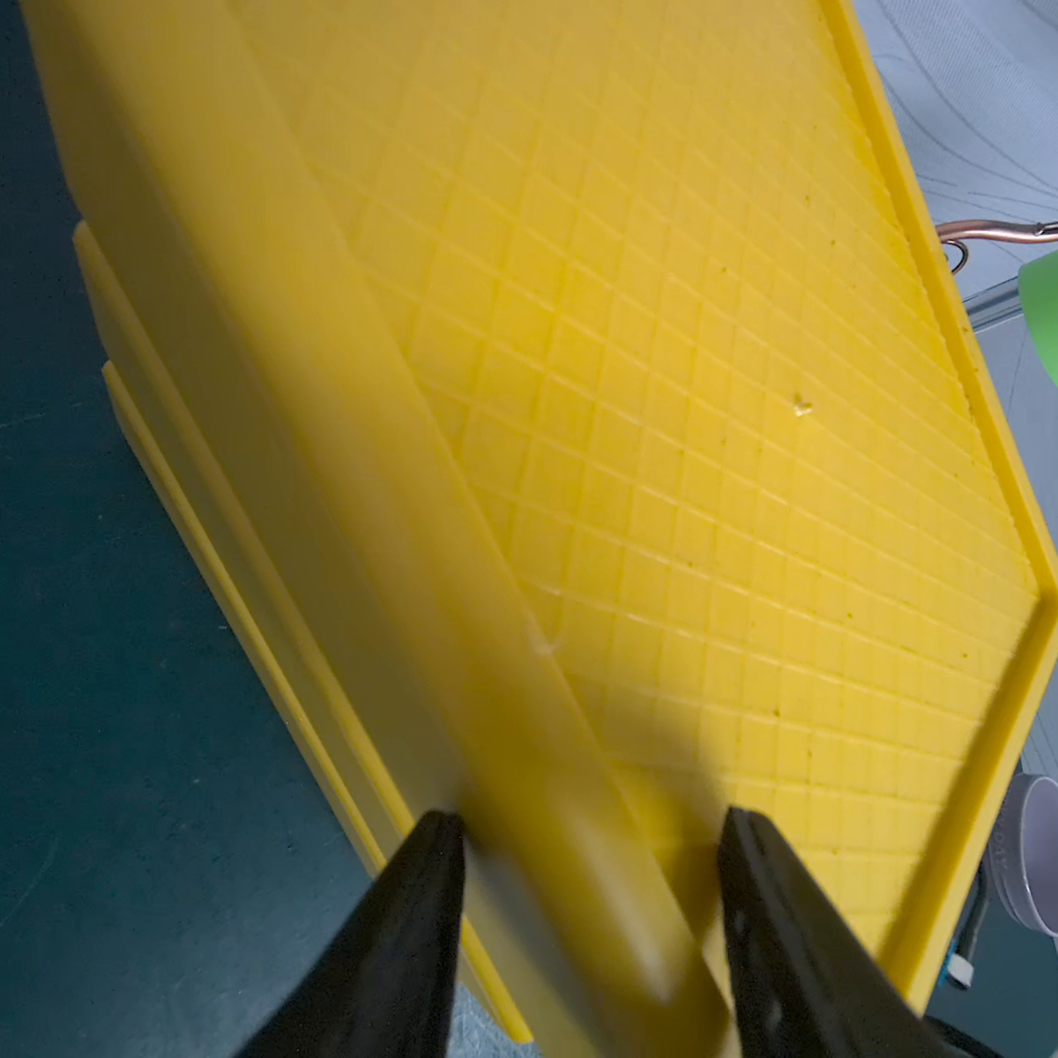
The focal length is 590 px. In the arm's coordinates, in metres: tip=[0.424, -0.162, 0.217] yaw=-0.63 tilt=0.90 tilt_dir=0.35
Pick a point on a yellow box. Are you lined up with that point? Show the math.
Yellow box: pixel (565, 431)
Spot straight below the gripper: (599, 847)
Gap right in the picture ≈ -0.015 m
Gap up in the picture ≈ 0.060 m
Picture right, in the arm's axes = (cos(yaw), sin(yaw)) = (cos(-0.63), sin(-0.63)) = (0.808, -0.589)
Picture up, in the arm's axes = (-sin(yaw), cos(yaw)) = (0.589, 0.808)
Move = gap right × picture right + gap up × picture up = -0.015 × (0.808, -0.589) + 0.060 × (0.589, 0.808) = (0.023, 0.057) m
Goal = tip + move = (0.424, -0.162) + (0.023, 0.057) = (0.447, -0.105) m
Distance to move = √(0.023² + 0.057²) = 0.061 m
Lined up (within 0.02 m)? 0.061 ≥ 0.02, so no
